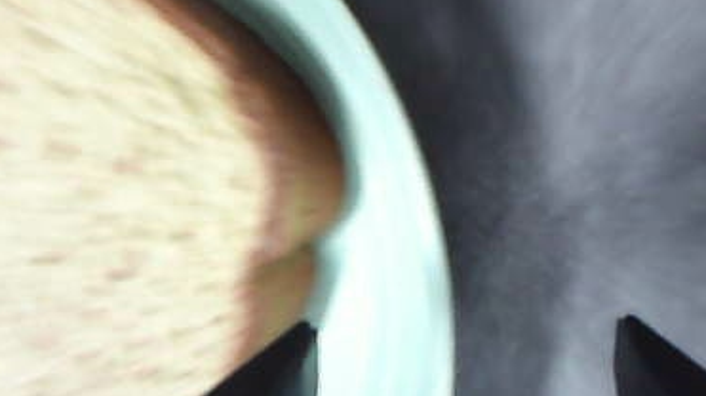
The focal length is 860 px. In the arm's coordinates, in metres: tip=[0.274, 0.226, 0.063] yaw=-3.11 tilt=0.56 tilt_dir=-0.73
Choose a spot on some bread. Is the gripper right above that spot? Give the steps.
Bread: at (94, 181)
Spot straight below the gripper: (557, 302)
Gap right in the image ≈ -0.090 m
Gap up in the image ≈ 0.022 m
Image right, in the arm's axes = (cos(yaw), sin(yaw)) = (cos(-3.11), sin(-3.11)) = (-1.000, -0.032)
Image up, in the arm's axes = (-sin(yaw), cos(yaw)) = (0.032, -1.000)
Move = gap right × image right + gap up × image up = -0.090 × (-1.000, -0.032) + 0.022 × (0.032, -1.000) = (0.091, -0.019) m
Target = tip + move = (0.274, 0.226) + (0.091, -0.019) = (0.365, 0.207) m
Distance to move = √(0.091² + (-0.019)²) = 0.093 m
Lined up (within 0.02 m)? 0.093 ≥ 0.02, so no
